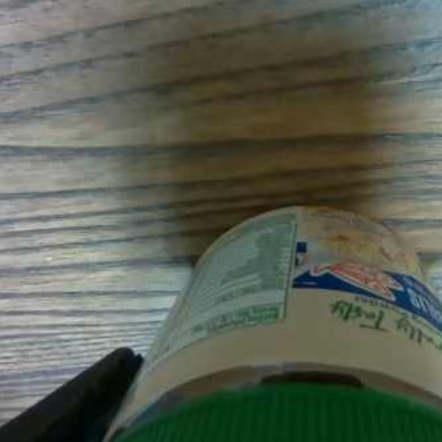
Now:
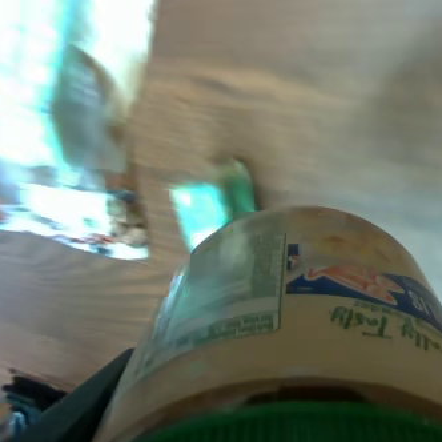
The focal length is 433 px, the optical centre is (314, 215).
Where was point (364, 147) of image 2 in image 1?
[119, 254]
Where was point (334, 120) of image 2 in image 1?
[36, 215]
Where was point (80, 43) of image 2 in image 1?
out of view
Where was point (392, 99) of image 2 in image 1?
[138, 144]
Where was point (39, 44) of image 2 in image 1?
out of view
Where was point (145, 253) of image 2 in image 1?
out of view
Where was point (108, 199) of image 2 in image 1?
out of view
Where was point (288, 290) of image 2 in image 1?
on the gripper
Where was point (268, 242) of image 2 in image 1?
on the gripper
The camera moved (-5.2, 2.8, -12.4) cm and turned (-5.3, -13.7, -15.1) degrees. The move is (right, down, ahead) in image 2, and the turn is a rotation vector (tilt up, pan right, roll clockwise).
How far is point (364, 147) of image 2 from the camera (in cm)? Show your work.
Match in image 1: (119, 254)
Lens distortion: small
Without the rotation = (119, 254) rotated by (5.3, 13.7, 15.1) degrees = (234, 177)
Parallax in x = 234 - 364 = -130 px
Pixels from centre = 234 - 314 = -80 px
Depth = (focal length * move right - pixels from centre * move ahead) / parallax = (433 * (-5.2) - (-80) * (-12.4)) / (-130) = (-2251.6 - 992) / (-130) = -3243.6 / (-130) = 25.0 cm
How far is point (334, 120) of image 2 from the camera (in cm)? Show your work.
Match in image 1: (36, 215)
Lens distortion: small
Without the rotation = (36, 215) rotated by (5.3, 13.7, 15.1) degrees = (175, 125)
Parallax in x = 175 - 334 = -159 px
Pixels from centre = 175 - 314 = -139 px
Depth = (focal length * move right - pixels from centre * move ahead) / parallax = (433 * (-5.2) - (-139) * (-12.4)) / (-159) = (-2251.6 - 1723.6) / (-159) = -3975.2 / (-159) = 25.0 cm
